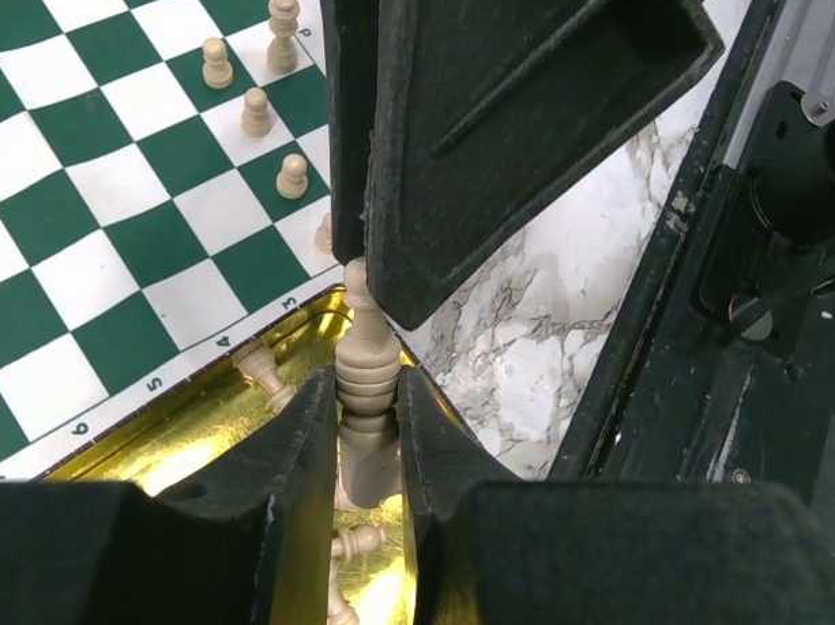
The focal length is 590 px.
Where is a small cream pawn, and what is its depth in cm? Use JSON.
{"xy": [217, 67], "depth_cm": 31.6}
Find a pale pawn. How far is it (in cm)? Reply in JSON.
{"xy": [293, 168], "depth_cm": 29.5}
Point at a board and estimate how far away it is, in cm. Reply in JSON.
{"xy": [66, 240], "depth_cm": 28.4}
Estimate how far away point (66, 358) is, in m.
0.270
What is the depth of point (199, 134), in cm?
31.4
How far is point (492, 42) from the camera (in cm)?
11.1
